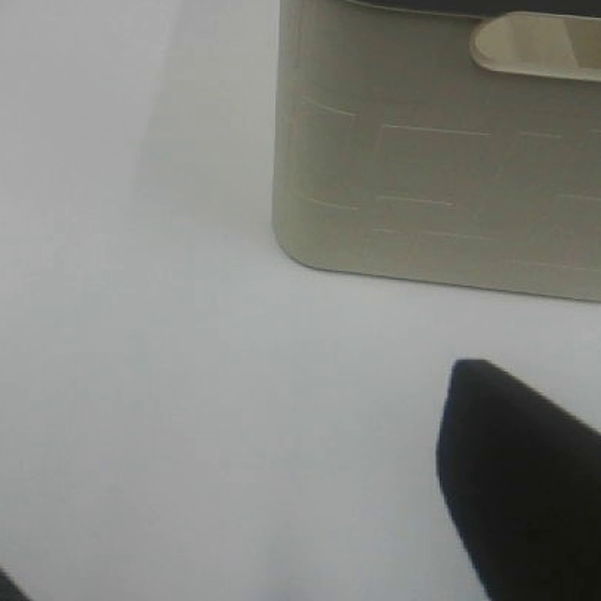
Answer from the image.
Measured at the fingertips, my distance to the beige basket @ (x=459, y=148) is 253 mm.
